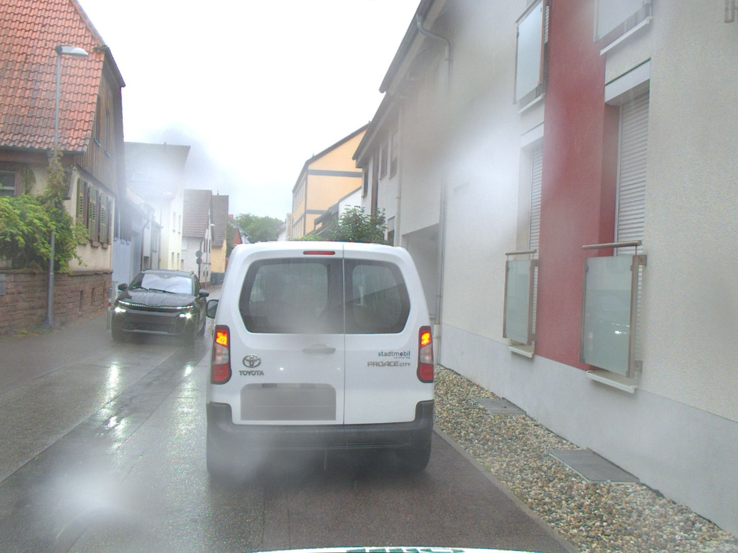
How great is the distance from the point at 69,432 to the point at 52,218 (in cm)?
1120

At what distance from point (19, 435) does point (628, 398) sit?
5.52 meters

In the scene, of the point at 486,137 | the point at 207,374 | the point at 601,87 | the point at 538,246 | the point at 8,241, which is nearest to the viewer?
the point at 207,374

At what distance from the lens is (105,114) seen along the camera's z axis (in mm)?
23483

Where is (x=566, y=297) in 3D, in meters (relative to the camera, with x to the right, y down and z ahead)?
(2.07, 0.22, 7.79)

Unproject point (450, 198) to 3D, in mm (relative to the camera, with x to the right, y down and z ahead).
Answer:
(1505, -1381, 13787)

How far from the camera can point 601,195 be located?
7.00m

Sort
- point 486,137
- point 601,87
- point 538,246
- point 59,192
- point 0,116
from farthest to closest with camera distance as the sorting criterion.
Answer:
1. point 0,116
2. point 59,192
3. point 486,137
4. point 538,246
5. point 601,87

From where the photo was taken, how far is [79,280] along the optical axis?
2016 cm

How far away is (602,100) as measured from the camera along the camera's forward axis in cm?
702

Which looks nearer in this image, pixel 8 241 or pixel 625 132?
pixel 625 132

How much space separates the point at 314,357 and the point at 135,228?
116 feet

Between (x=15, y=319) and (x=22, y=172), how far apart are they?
4250 mm

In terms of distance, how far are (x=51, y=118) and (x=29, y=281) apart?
486 cm

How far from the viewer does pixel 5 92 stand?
19541 millimetres

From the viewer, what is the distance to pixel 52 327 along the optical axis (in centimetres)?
1737

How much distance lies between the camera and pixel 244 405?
212 inches

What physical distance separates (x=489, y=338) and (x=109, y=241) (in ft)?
62.3

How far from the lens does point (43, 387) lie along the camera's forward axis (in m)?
9.75

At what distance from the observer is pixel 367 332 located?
18.2 feet

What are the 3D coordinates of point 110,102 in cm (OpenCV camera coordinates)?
(-854, -550, 2459)

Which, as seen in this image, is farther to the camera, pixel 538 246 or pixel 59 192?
pixel 59 192

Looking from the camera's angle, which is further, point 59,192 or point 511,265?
point 59,192
